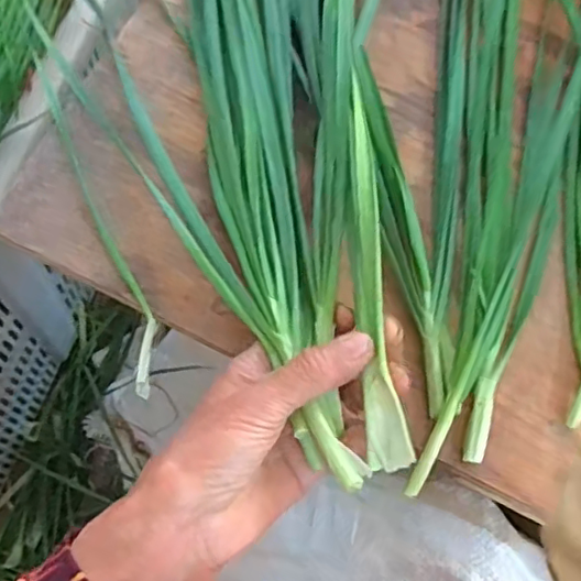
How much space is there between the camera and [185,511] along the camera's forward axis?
0.252 meters

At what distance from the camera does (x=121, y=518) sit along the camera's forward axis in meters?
0.252

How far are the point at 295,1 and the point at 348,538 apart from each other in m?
0.302

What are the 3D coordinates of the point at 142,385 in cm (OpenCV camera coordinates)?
(-7.3, 4.8, 32.9)

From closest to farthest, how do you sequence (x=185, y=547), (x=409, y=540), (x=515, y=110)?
(x=185, y=547), (x=409, y=540), (x=515, y=110)

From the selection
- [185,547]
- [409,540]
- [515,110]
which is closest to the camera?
[185,547]

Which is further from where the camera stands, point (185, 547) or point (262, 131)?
point (262, 131)

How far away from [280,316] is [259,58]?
0.155 meters

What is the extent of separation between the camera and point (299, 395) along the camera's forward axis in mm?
271

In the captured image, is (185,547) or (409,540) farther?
(409,540)

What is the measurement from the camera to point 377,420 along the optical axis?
0.904 feet

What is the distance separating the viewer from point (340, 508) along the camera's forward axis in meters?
0.369

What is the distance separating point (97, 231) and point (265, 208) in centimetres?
9.9

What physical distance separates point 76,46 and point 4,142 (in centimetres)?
9.7

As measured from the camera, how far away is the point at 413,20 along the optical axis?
42.8 cm

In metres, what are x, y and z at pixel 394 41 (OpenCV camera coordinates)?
(0.061, -0.147, 0.423)

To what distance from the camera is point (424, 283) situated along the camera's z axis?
1.137 ft

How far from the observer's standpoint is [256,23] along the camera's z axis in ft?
1.281

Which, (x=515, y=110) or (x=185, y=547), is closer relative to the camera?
(x=185, y=547)

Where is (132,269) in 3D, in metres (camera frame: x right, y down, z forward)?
(-0.083, -0.010, 0.356)

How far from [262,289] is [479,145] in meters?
0.161

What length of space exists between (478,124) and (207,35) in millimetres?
159

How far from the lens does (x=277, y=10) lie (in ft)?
1.298
